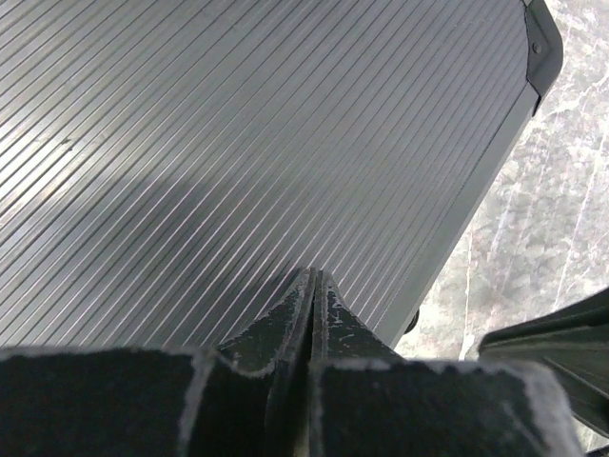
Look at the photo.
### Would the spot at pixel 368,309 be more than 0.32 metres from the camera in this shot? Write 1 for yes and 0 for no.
0

